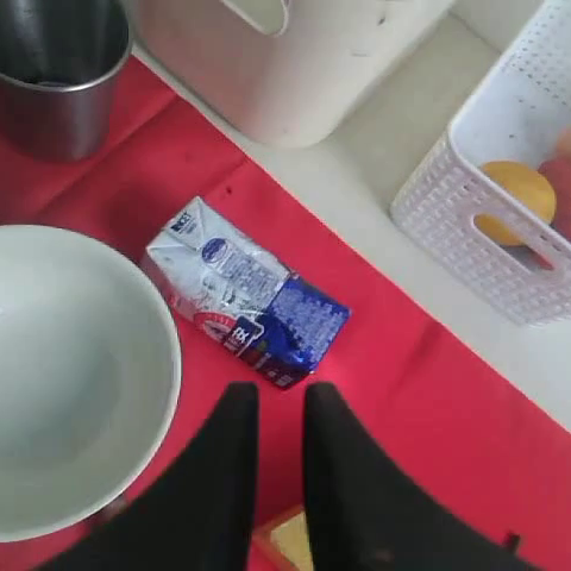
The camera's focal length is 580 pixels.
> my fingertips and the round white bowl at (19, 381): how far apart? Answer in m. Roughly is fine.
0.20 metres
> Still short of the small blue-white carton at (245, 297) after the jaws advance 0.09 metres straight ahead? Write 1 for yes and 0 for no.
1
> Lateral offset direction of the small blue-white carton at (245, 297) relative to the TCP: left or right?
left
